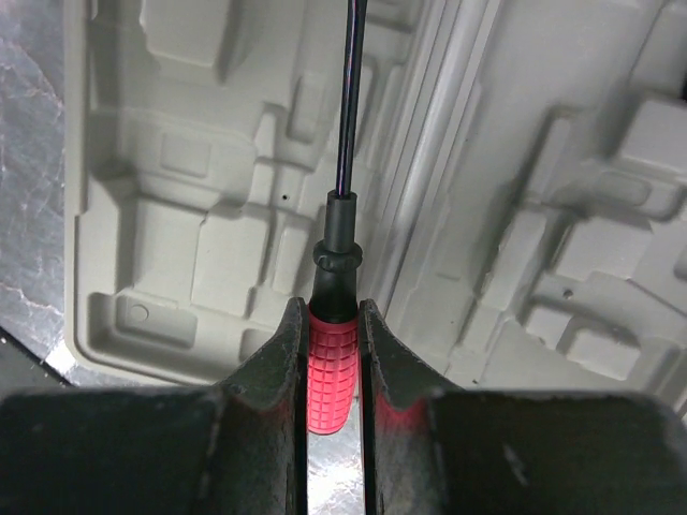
- Estimate depth: the surface at x=278, y=224.
- 17.2 centimeters
- How much is the distance from the surface at x=120, y=23 to the surface at x=130, y=40?
- 0.7 centimeters
- Find the distance between the surface at x=120, y=23 and the camera.
- 16.7 centimeters
